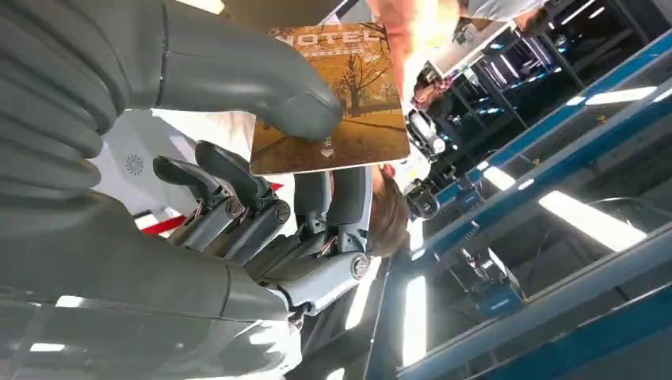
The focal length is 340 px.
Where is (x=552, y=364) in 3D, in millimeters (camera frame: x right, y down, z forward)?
(1360, 1084, 2132)

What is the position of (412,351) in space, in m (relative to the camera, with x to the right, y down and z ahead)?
(0.665, 1.398, 2.986)

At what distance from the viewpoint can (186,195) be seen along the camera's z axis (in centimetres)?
150.4

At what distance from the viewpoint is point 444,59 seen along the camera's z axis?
297.3 centimetres

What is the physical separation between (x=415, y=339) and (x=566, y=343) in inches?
50.94

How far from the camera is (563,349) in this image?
2.093m

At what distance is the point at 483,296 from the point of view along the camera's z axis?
2300 mm

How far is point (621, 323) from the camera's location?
1.952m

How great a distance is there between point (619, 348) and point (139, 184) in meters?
2.768

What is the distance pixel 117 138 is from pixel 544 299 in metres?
2.667

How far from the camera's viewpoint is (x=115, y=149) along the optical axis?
5.176 ft

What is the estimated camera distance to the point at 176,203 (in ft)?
5.002

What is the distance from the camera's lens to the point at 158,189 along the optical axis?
5.051 feet
